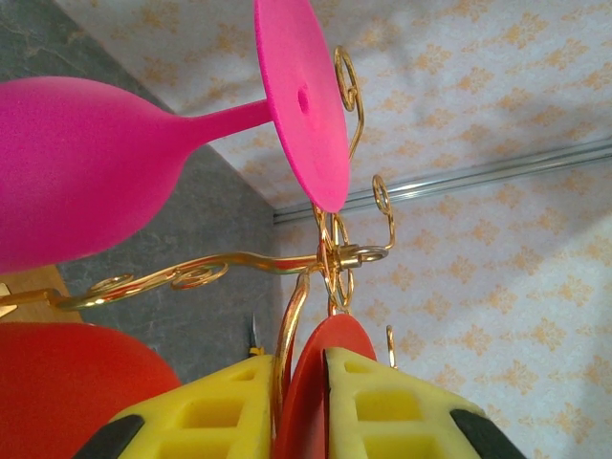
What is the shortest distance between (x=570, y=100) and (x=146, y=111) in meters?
0.733

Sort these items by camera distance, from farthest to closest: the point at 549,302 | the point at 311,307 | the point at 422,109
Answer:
the point at 311,307
the point at 549,302
the point at 422,109

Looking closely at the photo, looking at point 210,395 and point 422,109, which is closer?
point 210,395

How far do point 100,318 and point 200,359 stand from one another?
0.194 metres

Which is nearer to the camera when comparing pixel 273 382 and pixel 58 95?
pixel 273 382

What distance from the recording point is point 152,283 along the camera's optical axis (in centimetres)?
24.6

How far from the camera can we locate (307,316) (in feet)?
2.862

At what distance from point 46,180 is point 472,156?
79.5 centimetres

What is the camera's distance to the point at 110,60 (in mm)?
511

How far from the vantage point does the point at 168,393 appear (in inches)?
2.82

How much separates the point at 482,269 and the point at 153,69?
70.1cm

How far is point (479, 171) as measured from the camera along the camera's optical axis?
811mm

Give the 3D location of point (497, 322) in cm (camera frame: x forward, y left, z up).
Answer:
(72.0, -37.9, -17.8)

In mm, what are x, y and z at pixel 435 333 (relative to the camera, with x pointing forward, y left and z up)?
(755, -271, -207)

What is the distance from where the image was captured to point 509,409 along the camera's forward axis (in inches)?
26.16

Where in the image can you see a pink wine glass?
(87, 173)

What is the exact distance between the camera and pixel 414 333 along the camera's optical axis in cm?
77.1

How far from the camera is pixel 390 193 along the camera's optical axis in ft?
2.882
